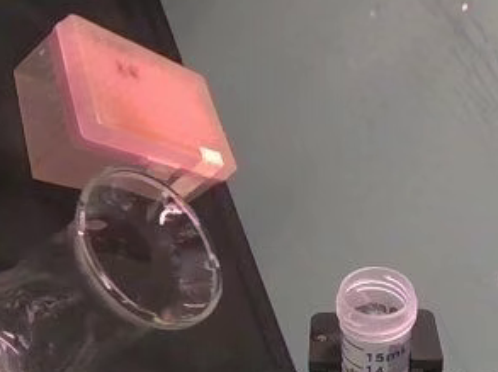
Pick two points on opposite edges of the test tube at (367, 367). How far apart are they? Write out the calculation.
Physical size ≈ 1.4 cm
Edges: (342, 367), (408, 367)
Size in the image = 408 - 342 = 66 px
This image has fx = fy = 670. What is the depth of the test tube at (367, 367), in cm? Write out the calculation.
Distance = focal length * physical size / size in the image = 670 * 1.4 / 66 = 14.2 cm
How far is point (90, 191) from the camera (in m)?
0.16
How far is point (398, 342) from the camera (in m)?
0.14
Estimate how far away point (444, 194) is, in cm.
80.0
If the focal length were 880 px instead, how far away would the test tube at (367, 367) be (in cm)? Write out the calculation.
Distance = focal length * physical size / size in the image = 880 * 1.4 / 66 = 18.7 cm
